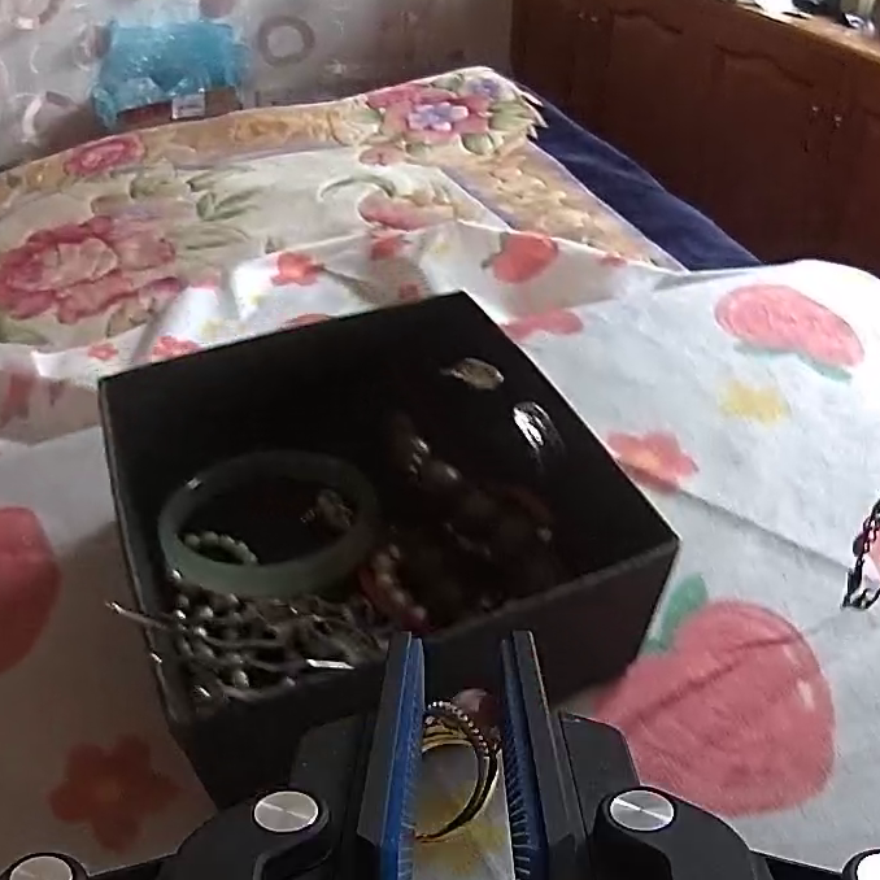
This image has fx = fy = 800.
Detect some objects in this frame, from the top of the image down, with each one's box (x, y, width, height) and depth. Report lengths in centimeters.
1. blue plastic bag: [92, 19, 157, 111]; 164.9 cm
2. black box: [100, 293, 578, 514]; 26.4 cm
3. jade bangle: [157, 450, 222, 150]; 22.7 cm

